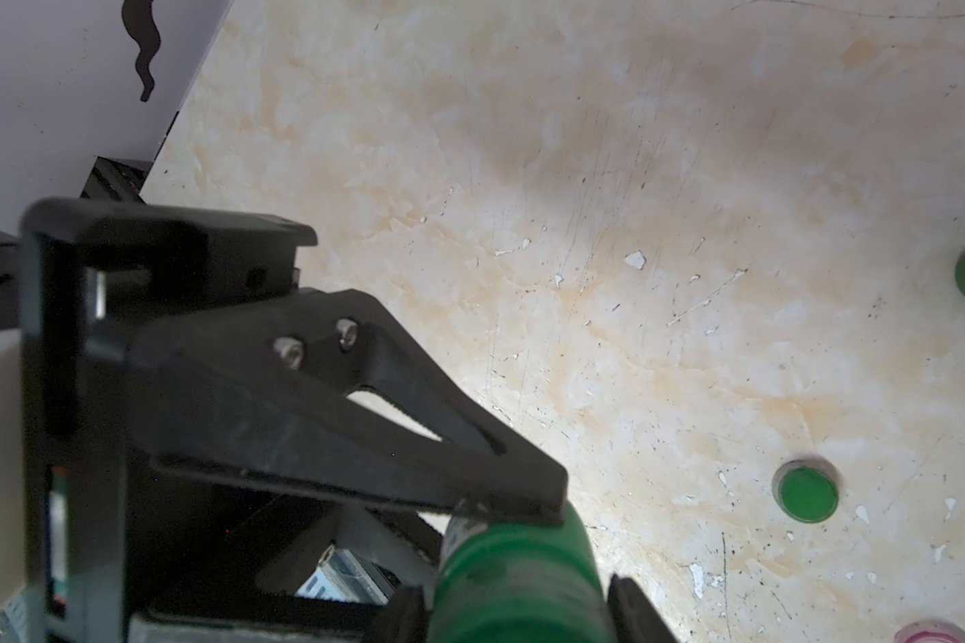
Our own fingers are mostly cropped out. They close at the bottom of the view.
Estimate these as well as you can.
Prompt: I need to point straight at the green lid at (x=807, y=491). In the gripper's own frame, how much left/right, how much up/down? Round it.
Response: The gripper should go 18 cm right and 11 cm down.

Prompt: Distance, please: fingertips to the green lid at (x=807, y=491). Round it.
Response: Estimated at 25 cm.

